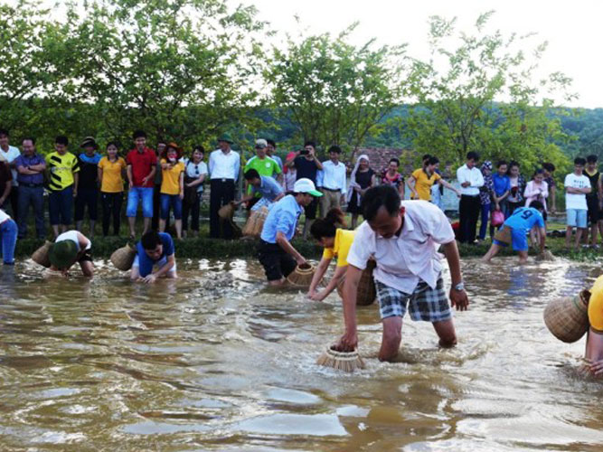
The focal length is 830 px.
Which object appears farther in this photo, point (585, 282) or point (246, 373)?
point (585, 282)

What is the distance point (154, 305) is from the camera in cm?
965

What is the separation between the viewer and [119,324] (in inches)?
322

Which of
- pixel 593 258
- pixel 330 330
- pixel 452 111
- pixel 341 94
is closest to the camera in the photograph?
pixel 330 330

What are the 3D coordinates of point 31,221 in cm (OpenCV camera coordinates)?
(-607, -9, 1871)

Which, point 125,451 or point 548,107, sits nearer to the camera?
point 125,451

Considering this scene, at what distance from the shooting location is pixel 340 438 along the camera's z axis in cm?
458

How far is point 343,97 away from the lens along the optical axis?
64.6 ft

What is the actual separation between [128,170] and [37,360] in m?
9.22

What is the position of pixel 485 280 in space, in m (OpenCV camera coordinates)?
(2.88, 0.85, 12.91)

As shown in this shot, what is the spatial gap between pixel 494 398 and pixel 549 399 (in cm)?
38

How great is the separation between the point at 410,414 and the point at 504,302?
5773 mm

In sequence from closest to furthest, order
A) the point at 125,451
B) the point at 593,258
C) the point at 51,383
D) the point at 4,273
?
the point at 125,451 → the point at 51,383 → the point at 4,273 → the point at 593,258

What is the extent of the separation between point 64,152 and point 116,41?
3082 millimetres

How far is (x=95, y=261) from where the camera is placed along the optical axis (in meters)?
14.2

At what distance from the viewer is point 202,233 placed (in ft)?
57.8

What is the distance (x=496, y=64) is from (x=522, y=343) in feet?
59.9

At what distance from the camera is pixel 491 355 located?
281 inches

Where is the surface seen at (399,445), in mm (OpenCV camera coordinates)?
(528, 1186, 4483)

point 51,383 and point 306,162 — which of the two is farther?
point 306,162

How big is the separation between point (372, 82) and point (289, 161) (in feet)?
11.3

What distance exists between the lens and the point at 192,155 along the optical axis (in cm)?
1797

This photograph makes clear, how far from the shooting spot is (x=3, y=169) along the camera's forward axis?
47.9ft
